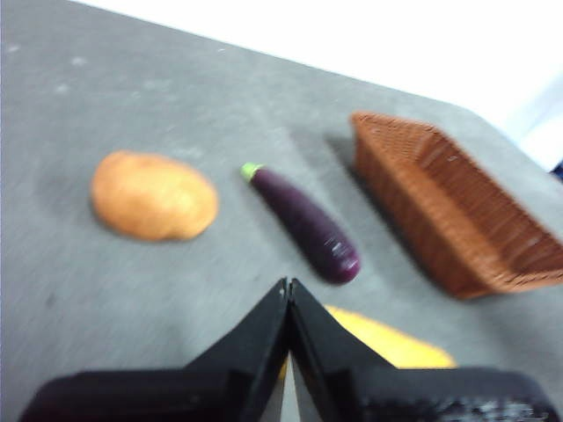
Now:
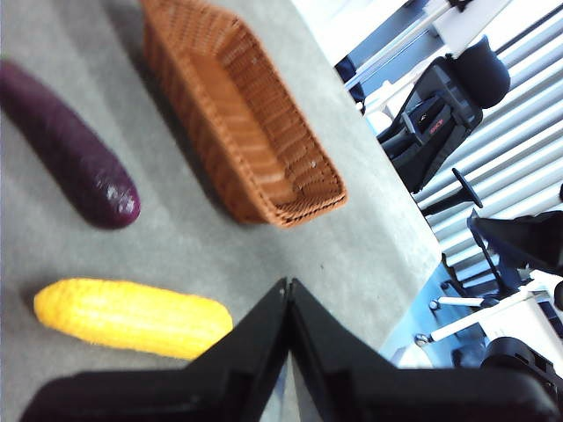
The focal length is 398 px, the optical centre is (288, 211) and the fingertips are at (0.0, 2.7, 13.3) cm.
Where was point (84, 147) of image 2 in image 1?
[317, 217]
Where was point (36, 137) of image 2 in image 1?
[284, 214]
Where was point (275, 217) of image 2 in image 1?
[493, 278]
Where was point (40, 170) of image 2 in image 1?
[287, 240]
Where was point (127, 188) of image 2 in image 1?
[348, 249]
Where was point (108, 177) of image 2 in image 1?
[334, 238]
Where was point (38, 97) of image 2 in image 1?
[286, 188]
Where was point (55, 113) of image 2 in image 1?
[298, 196]
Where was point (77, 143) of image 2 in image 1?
[312, 215]
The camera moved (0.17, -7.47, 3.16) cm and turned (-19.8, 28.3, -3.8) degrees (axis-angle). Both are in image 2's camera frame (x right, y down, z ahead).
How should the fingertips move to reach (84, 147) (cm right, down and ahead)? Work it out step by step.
Same point in image 1: (317, 217)
Lens distortion: small
Without the rotation = (317, 217) rotated by (19.8, -28.3, 3.8) degrees = (108, 60)
Disparity in y = 60 - 147 = -87 px
Pixels from centre = 60 - 211 = -151 px
Depth = (focal length * move down - pixels from centre * move ahead) / disparity = (398 * (-7.47) - (-151) * 3.16) / (-87) = (-2973.06 - (-477.16)) / (-87) = -2495.9 / (-87) = 28.7 cm
Right of the camera ≈ -14.6 cm
Down from the camera ≈ -4.6 cm
From the fingertips = (right, down, depth) - fingertips = (-14.6, -4.6, 28.7) - (0.0, 2.7, 13.3) = (-14.6, -7.3, 15.4) cm
Between the fingers? no
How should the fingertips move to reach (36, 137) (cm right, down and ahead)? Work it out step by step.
Same point in image 1: (284, 214)
Lens distortion: small
Without the rotation = (284, 214) rotated by (19.8, -28.3, 3.8) degrees = (64, 49)
Disparity in y = 49 - 137 = -88 px
Pixels from centre = 49 - 211 = -162 px
Depth = (focal length * move down - pixels from centre * move ahead) / disparity = (398 * (-7.47) - (-162) * 3.16) / (-88) = (-2973.06 - (-511.92)) / (-88) = -2461.14 / (-88) = 28.0 cm
Right of the camera ≈ -17.5 cm
Down from the camera ≈ -5.2 cm
From the fingertips = (right, down, depth) - fingertips = (-17.5, -5.2, 28.0) - (0.0, 2.7, 13.3) = (-17.5, -7.9, 14.7) cm
Between the fingers? no
